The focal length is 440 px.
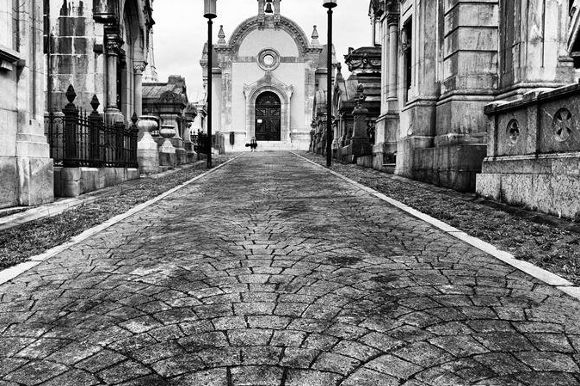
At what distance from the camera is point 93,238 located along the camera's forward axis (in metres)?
5.57

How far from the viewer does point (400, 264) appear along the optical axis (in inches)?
173

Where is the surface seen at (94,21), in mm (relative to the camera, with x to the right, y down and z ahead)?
(-6704, -5893, 14695)

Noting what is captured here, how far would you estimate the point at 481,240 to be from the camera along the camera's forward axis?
216 inches

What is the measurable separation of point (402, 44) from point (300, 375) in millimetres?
15794

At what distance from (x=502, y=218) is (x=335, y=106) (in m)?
22.2

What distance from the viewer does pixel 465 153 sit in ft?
33.0

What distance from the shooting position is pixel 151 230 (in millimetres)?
6034

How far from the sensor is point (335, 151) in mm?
25720

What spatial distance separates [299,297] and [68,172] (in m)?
7.80

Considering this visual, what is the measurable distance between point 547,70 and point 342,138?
14306 millimetres

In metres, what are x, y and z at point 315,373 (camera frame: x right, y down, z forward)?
(0.13, 0.93, 2.31)

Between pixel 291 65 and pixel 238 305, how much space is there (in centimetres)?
4999

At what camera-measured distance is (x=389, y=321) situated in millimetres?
3007

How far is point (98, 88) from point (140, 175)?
11.0ft

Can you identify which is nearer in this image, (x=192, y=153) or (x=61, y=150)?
(x=61, y=150)

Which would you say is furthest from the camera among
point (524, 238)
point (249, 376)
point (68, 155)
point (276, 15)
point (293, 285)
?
point (276, 15)

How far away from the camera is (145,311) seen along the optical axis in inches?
123

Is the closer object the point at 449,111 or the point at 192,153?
the point at 449,111

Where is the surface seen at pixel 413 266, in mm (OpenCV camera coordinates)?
(1175, 707, 4316)

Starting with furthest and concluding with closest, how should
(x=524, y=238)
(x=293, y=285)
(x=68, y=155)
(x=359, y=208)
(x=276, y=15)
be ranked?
(x=276, y=15) → (x=68, y=155) → (x=359, y=208) → (x=524, y=238) → (x=293, y=285)

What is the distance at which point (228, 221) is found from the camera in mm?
6598

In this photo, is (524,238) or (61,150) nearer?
(524,238)
